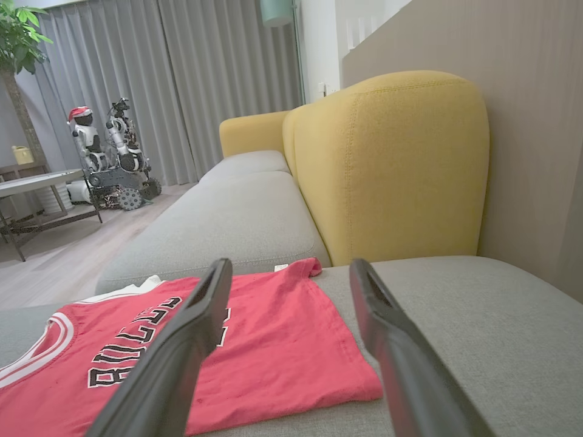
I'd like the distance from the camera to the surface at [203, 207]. Approximately 102.3 cm.
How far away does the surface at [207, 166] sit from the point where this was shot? 374.0 cm from the camera.
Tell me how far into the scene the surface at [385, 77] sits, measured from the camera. Looks like 58.9 cm.
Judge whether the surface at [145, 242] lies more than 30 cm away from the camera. Yes
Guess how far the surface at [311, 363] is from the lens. 29.8 cm.
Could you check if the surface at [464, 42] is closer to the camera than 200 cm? Yes
